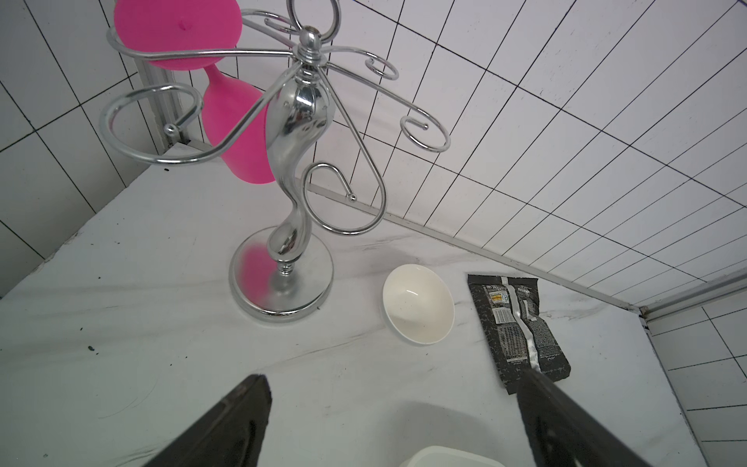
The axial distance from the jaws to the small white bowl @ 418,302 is 28.7 cm.
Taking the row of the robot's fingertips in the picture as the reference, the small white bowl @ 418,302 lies above it.
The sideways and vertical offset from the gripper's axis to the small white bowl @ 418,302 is 5.5 cm right and 20.9 cm down.
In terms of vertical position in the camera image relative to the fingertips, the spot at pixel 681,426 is further down.
